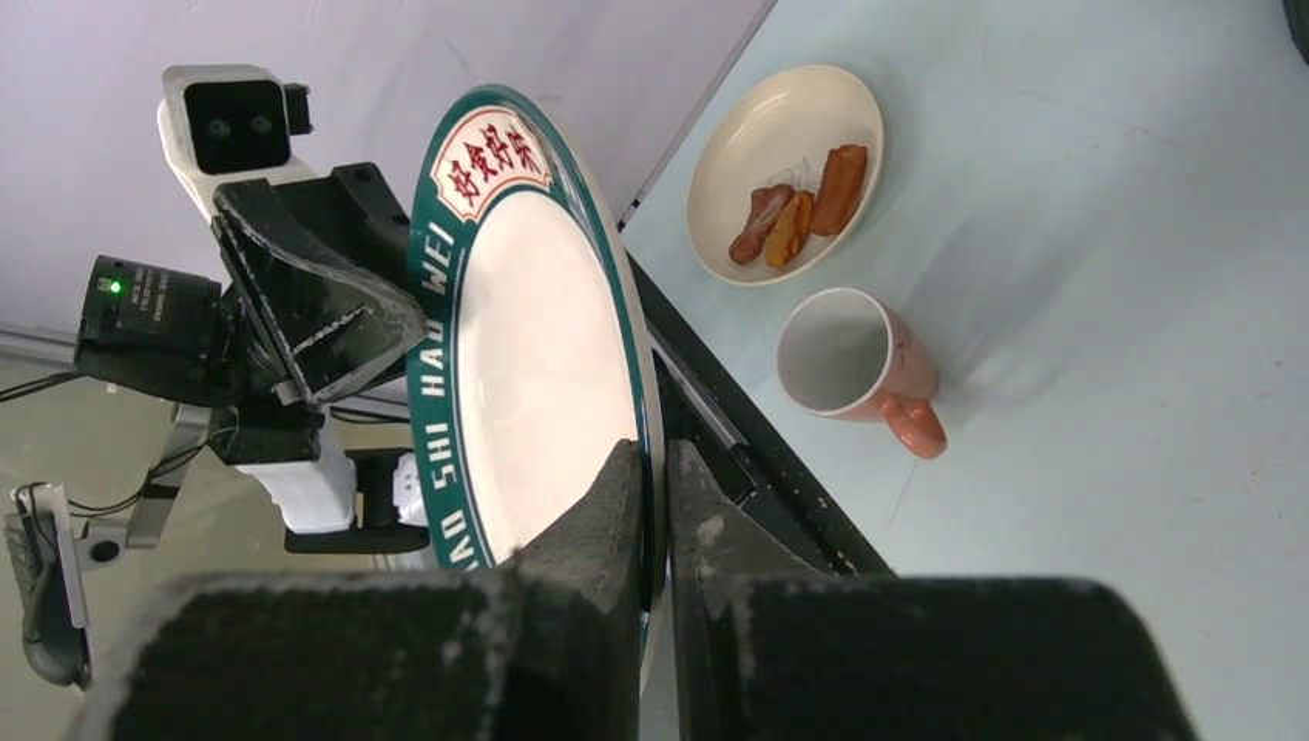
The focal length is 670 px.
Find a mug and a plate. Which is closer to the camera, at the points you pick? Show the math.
Mug: at (857, 369), depth ≈ 47.9 cm
Plate: at (811, 111), depth ≈ 57.7 cm
Compare the depths: 47.9 < 57.7
Closer to the camera: mug
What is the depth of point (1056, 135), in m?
0.436
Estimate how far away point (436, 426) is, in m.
0.288
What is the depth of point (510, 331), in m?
0.240
